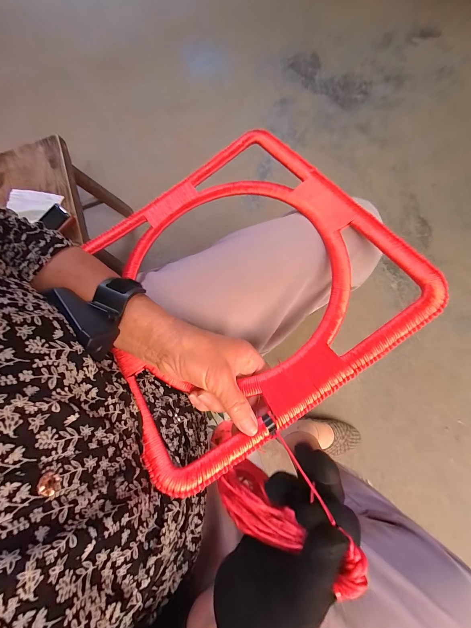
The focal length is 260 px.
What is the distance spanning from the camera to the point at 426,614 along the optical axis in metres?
0.242

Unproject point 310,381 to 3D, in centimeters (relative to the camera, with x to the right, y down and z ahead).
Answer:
(7.3, 6.6, 25.4)

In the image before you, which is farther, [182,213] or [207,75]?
[207,75]

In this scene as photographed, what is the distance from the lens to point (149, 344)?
25.1 centimetres

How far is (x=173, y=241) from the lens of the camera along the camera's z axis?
37.7cm

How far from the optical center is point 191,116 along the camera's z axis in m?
1.267

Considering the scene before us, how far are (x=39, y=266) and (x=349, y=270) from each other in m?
0.309

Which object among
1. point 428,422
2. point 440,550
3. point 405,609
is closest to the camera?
point 405,609

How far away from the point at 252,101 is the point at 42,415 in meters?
1.615

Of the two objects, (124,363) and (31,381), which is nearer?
(31,381)

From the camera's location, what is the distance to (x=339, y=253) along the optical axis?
0.282 meters

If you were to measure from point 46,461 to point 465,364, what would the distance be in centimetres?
98.8

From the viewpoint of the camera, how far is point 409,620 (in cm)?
24.1

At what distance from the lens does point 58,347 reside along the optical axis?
0.179 m

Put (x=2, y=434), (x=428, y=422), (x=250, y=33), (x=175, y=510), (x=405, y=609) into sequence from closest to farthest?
(x=2, y=434) → (x=175, y=510) → (x=405, y=609) → (x=428, y=422) → (x=250, y=33)

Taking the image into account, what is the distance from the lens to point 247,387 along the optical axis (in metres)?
0.268

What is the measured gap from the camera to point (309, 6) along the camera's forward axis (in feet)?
3.776

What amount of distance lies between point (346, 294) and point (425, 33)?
1462 mm

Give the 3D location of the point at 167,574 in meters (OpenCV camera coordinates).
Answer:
(-0.058, 0.223, 0.223)

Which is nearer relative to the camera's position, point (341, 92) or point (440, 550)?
point (440, 550)

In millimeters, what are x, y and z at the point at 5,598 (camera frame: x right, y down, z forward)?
(-104, 129, 118)

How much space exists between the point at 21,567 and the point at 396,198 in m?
1.146

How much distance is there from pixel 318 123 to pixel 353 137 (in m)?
0.137
